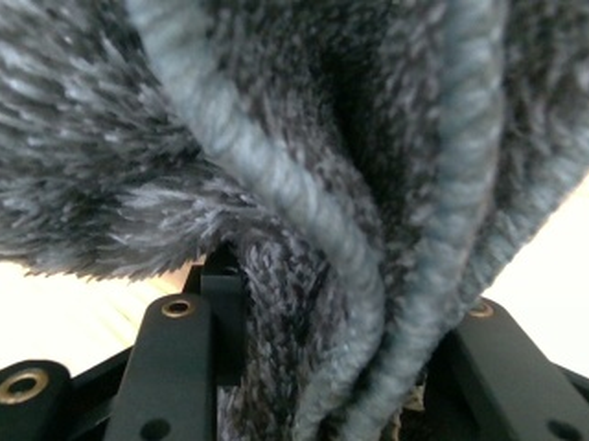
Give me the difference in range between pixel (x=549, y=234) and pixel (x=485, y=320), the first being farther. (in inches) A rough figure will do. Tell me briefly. Something like 2 in.
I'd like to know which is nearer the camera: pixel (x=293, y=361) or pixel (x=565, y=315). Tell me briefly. Pixel (x=293, y=361) sits closer.
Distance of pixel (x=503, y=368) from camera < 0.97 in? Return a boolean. False
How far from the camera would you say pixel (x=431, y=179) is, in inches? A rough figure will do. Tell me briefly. I'd say 2 in.
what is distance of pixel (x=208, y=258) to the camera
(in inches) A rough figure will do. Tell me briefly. It's roughly 3 in from the lens.
